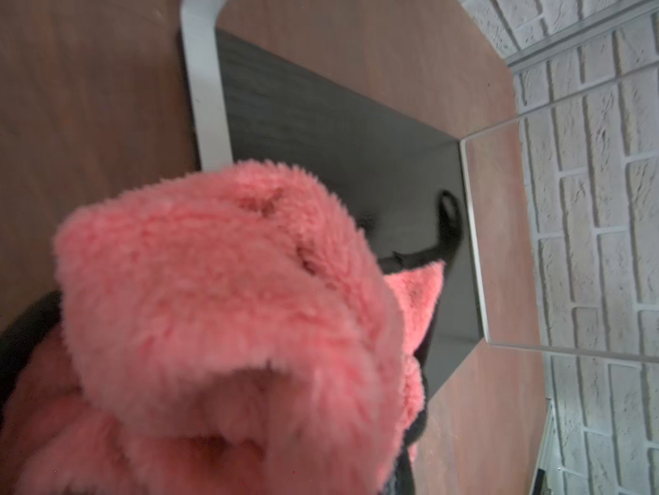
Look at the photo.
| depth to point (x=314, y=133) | 14.8 cm |
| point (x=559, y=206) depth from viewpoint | 64.4 cm |
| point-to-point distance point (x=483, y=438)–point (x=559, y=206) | 52.2 cm |
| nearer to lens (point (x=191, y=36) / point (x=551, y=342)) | point (x=191, y=36) |
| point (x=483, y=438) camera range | 34.3 cm |
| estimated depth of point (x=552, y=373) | 68.2 cm |
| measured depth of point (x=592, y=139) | 59.9 cm |
